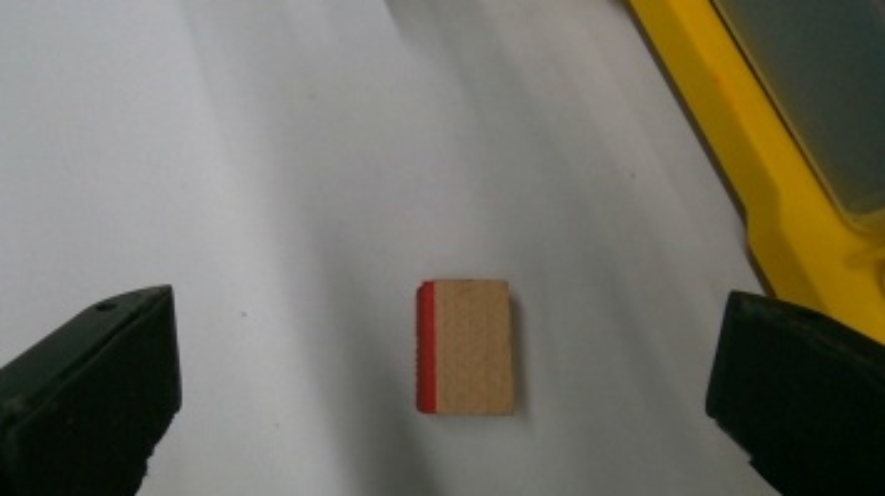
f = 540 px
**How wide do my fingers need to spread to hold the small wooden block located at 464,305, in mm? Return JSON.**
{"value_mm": 24}

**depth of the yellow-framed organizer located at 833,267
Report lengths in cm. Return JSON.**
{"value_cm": 13.8}

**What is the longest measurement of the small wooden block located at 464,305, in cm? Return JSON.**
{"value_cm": 3.4}

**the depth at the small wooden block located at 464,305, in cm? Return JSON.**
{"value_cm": 14.5}

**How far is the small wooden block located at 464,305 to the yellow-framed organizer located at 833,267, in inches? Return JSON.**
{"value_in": 3.7}

